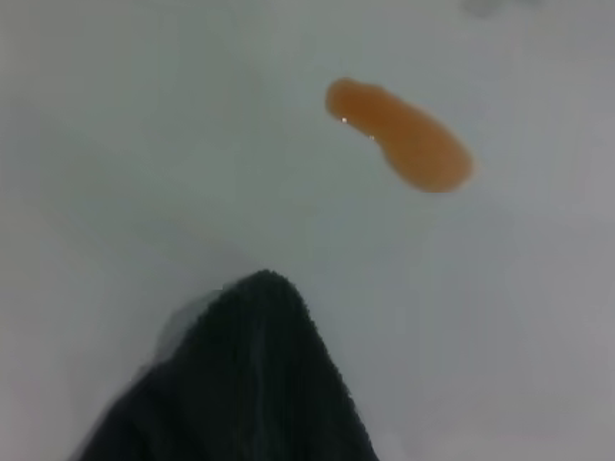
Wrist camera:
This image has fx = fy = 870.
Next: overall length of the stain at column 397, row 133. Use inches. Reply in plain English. The real-world length of the stain at column 397, row 133 comes to approximately 2.3 in.
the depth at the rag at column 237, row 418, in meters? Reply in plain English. From where the picture was taken, the rag at column 237, row 418 is about 0.224 m away.
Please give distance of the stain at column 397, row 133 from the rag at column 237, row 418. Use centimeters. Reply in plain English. The stain at column 397, row 133 and the rag at column 237, row 418 are 13.4 cm apart.
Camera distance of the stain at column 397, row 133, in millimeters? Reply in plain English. The z-distance from the camera to the stain at column 397, row 133 is 314 mm.
